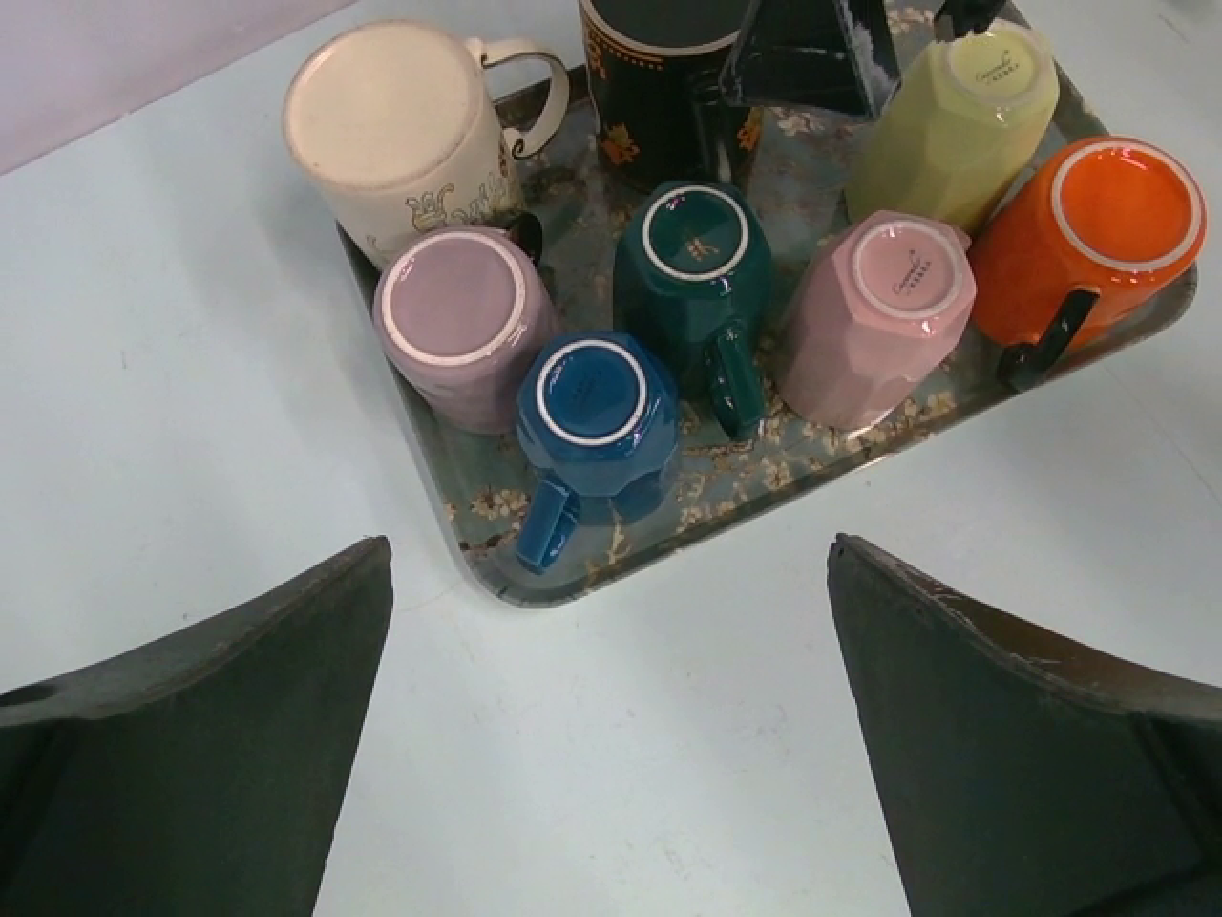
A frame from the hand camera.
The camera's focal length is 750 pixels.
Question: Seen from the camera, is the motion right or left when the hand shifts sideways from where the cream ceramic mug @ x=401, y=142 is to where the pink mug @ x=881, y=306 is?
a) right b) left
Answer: a) right

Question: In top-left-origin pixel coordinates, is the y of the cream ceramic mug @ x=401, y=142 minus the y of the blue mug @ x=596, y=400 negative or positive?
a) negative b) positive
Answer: a) negative

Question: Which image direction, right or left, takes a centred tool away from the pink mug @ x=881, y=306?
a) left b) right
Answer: a) left

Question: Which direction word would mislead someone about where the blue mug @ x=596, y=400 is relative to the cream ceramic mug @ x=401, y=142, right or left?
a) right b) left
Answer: b) left

